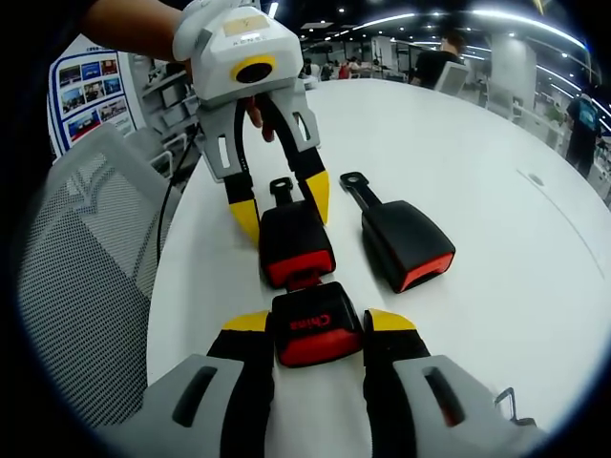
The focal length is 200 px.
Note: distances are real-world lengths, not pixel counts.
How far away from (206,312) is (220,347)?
9.0 centimetres

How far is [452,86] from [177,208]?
172.0cm

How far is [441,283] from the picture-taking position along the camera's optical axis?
0.125m

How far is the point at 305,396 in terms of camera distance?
8.9cm

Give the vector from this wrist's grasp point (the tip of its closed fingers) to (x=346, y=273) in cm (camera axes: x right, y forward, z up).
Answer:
(2.3, 2.3, 2.6)

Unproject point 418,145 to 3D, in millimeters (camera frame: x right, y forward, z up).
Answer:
(182, 288, 138)

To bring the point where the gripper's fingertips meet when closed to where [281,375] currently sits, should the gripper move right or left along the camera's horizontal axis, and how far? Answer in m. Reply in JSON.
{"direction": "left", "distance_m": 0.023}

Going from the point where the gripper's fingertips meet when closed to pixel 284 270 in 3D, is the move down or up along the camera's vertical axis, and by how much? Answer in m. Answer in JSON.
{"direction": "up", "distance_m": 0.032}

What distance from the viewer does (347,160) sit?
0.272 meters

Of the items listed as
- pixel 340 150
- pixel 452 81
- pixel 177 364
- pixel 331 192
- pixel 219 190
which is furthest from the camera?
pixel 452 81

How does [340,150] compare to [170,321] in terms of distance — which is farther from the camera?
[340,150]

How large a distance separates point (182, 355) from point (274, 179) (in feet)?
0.754

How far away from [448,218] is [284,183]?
0.609 feet

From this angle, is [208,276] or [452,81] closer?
[208,276]

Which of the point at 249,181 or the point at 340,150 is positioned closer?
the point at 249,181

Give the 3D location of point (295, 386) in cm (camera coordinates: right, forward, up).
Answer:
(-0.9, 9.4, -9.8)

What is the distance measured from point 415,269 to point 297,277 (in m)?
0.078

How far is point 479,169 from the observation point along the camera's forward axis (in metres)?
0.222

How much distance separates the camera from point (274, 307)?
0.383 feet

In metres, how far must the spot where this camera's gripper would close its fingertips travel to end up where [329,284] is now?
0.026

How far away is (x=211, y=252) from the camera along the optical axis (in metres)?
0.185

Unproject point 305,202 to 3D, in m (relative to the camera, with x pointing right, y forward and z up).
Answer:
(-0.005, 0.176, 0.021)

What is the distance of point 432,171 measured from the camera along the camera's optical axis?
0.750 ft

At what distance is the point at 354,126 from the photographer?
0.381m

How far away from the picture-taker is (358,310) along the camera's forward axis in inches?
4.95

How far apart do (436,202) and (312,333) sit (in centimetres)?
18.1

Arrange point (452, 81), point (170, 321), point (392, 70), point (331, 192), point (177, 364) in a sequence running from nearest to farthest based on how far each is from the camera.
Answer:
1. point (177, 364)
2. point (170, 321)
3. point (331, 192)
4. point (452, 81)
5. point (392, 70)
